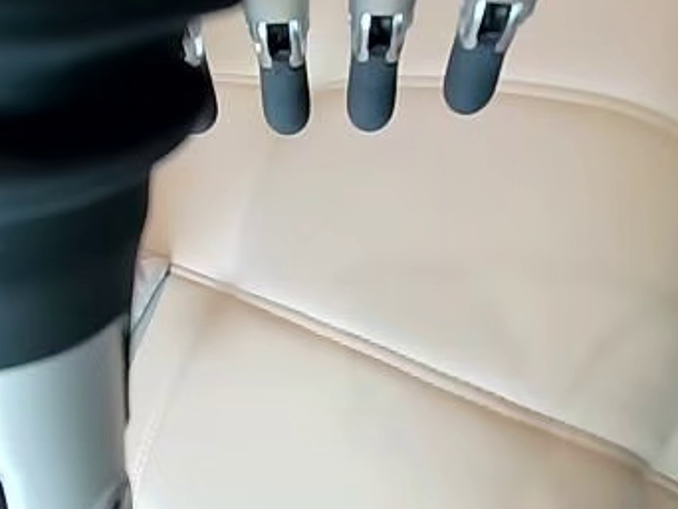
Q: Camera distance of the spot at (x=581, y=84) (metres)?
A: Approximately 0.409m.
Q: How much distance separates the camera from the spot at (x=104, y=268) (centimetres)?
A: Approximately 5.9cm.
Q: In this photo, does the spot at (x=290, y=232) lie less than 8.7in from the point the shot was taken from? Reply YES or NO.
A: NO.
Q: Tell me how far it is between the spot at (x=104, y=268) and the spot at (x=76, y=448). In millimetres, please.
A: Approximately 21mm.
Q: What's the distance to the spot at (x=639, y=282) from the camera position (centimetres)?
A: Approximately 38.3cm.
